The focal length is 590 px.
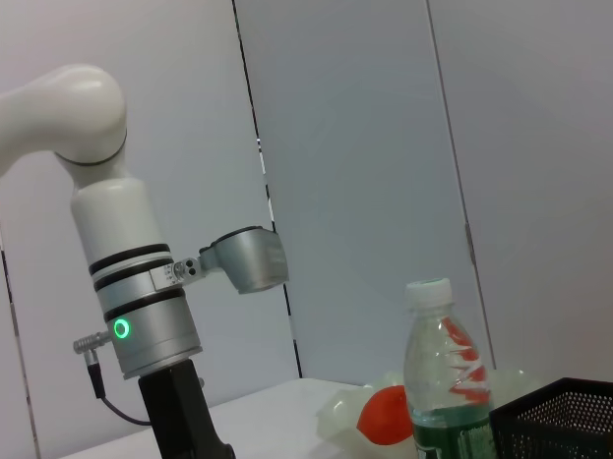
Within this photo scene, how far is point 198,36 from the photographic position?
0.975m

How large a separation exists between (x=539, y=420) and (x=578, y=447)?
58 millimetres

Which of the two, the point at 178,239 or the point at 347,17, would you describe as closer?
the point at 347,17

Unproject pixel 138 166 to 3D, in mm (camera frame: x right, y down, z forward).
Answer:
(-253, -95, 902)

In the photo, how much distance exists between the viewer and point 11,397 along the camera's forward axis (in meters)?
0.793

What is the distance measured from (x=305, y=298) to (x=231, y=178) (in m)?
0.230

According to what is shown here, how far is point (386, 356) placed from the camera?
818mm

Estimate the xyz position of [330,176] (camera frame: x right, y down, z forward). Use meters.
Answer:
(0.034, -0.077, 0.865)

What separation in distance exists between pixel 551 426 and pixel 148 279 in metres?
0.276

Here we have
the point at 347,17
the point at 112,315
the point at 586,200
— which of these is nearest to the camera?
the point at 112,315

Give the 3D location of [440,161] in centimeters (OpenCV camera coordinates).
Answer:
(15.6, -7.9, 69.5)

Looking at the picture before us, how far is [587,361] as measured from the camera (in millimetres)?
579

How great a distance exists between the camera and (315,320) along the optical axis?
946 mm

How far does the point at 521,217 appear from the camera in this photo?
24.29 inches

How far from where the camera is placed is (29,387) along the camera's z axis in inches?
31.68

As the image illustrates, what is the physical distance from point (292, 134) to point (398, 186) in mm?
240

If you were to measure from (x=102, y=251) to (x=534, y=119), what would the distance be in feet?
1.386

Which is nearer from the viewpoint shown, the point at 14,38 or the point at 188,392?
the point at 188,392

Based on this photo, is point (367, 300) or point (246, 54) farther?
point (246, 54)

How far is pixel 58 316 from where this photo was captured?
830mm

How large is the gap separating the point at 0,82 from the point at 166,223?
293 mm

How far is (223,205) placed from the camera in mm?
962

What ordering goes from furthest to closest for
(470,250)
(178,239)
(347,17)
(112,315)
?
(178,239), (347,17), (470,250), (112,315)
